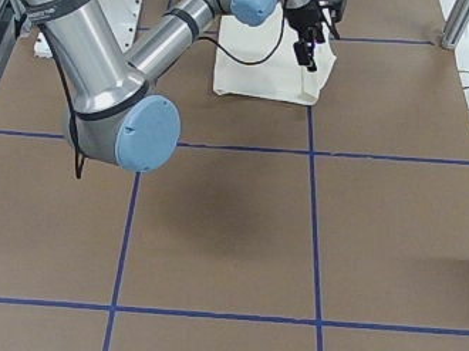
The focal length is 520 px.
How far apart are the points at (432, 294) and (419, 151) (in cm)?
35.8
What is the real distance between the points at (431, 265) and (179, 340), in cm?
53.3
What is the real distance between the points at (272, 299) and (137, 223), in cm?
32.6
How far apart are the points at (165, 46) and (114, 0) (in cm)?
50.8
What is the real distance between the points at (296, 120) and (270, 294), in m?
0.459
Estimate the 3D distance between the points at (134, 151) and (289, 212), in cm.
50.3
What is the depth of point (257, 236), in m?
1.112
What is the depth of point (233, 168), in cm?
121.5
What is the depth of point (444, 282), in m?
1.056
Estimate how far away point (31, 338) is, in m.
0.988
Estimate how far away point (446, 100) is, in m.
1.338
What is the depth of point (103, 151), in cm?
78.6
